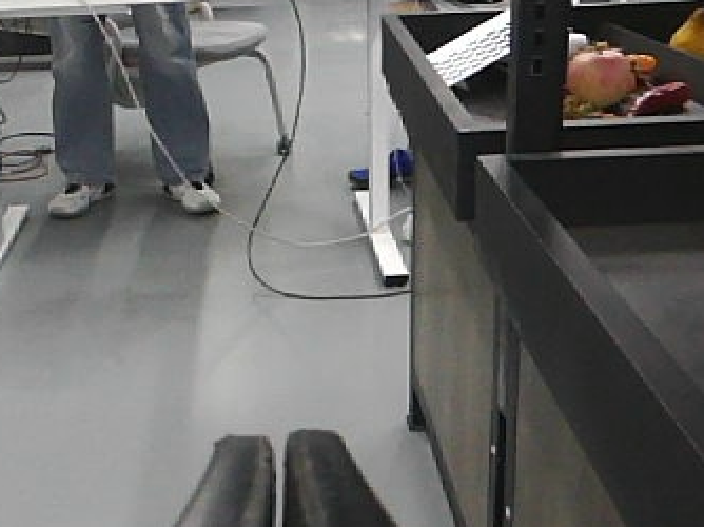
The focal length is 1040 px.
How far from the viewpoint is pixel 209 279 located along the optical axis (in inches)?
103.36

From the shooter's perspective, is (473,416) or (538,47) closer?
(538,47)

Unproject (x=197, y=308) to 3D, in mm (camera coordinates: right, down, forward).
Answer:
(-370, 108, 2457)

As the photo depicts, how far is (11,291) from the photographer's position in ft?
8.446

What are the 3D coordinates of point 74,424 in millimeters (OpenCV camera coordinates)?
(-538, 314, 1991)

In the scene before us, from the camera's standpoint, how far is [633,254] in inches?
37.42

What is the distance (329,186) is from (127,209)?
0.640m

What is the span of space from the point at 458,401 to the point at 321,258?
1296mm

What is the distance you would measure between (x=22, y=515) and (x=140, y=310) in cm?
79.8

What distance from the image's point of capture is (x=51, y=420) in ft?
6.592

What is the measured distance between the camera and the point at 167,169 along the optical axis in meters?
3.141

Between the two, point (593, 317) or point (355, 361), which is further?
point (355, 361)

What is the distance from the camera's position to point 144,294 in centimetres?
254.3

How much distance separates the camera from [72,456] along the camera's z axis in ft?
6.189

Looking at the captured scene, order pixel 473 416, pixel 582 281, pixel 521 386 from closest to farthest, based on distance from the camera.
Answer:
pixel 582 281, pixel 521 386, pixel 473 416

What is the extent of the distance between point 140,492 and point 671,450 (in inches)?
53.15

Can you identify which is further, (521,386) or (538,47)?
(521,386)

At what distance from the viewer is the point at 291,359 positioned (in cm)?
222.6

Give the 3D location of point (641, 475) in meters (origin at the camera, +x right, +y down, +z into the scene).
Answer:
(0.167, 0.123, 0.624)

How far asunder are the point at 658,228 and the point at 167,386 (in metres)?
1.332

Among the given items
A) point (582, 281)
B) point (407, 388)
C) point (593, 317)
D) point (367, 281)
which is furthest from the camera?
point (367, 281)

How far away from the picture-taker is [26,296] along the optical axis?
2.546 meters

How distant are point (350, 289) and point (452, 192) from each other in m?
1.398
